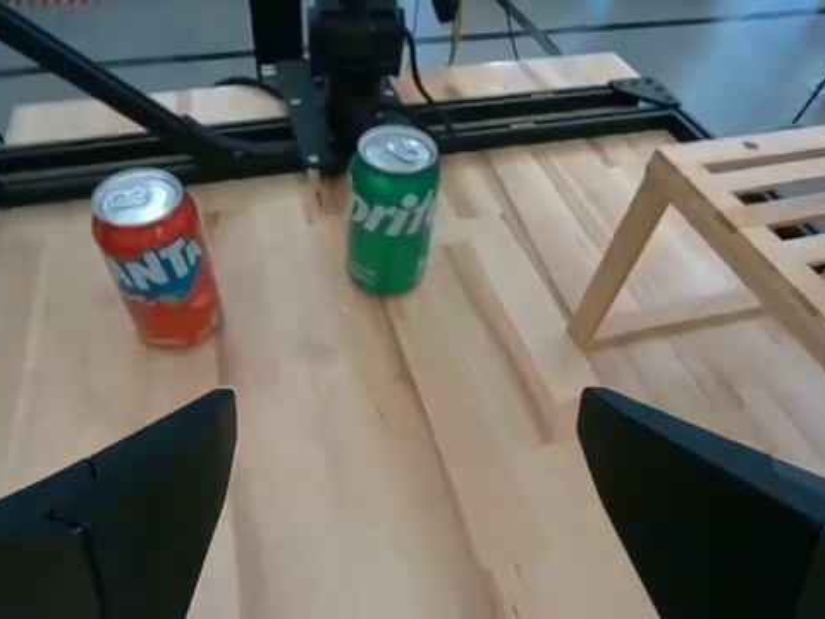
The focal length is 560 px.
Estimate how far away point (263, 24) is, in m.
0.894
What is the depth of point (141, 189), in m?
0.347
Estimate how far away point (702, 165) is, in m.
0.306
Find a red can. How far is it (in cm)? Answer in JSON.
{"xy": [146, 224], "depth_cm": 33.1}
